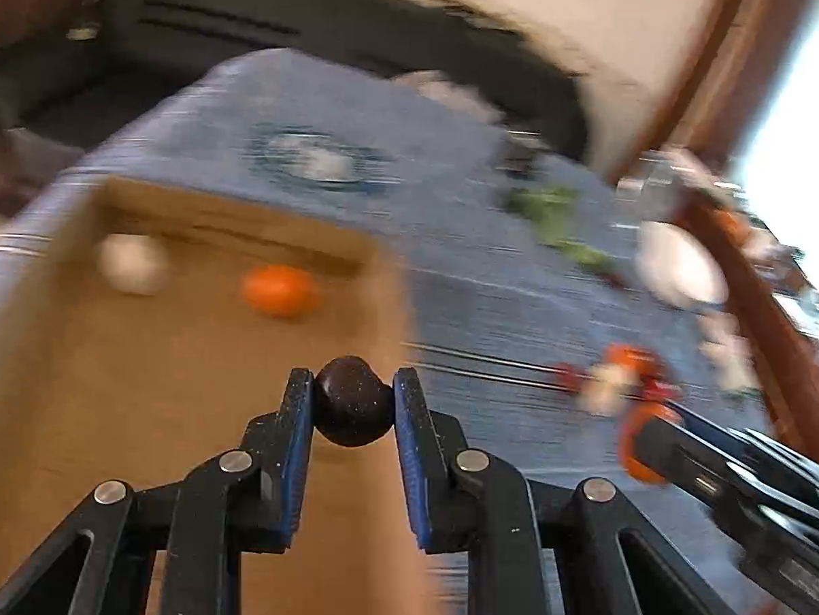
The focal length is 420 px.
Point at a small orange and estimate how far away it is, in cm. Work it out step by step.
Position in the image: (282, 291)
Opposite edges: (242, 284), (317, 298)
Apparent size = √((317 − 242)² + (298 − 284)²) = 76 px
True size ≈ 4.7 cm
Distance = focal length × true size ÷ apparent size = 420 × 4.7 ÷ 76 = 26.0 cm
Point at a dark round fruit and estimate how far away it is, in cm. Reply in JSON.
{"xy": [354, 410], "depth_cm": 11.3}
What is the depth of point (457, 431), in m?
0.09
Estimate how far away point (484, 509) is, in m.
0.06
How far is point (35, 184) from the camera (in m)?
0.95
